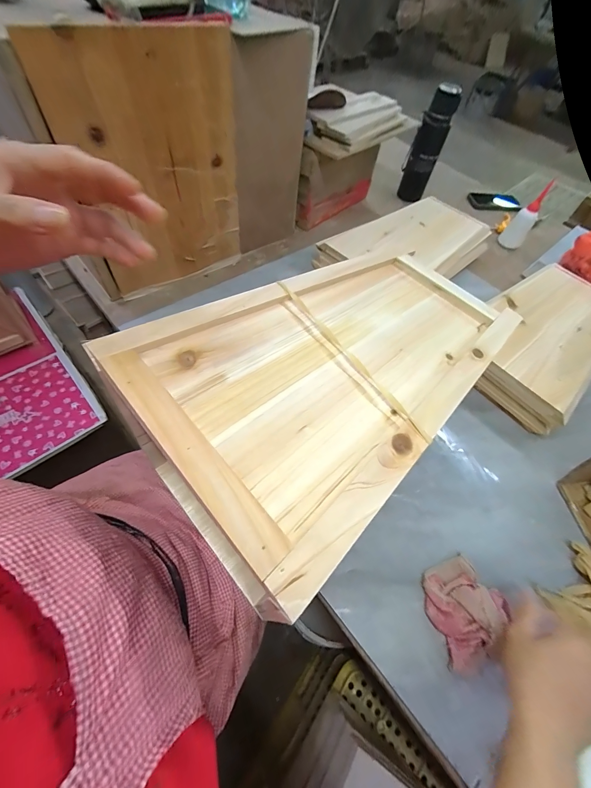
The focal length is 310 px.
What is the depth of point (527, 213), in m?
0.83
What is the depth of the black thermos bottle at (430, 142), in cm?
91.8
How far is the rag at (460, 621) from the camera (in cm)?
39.3
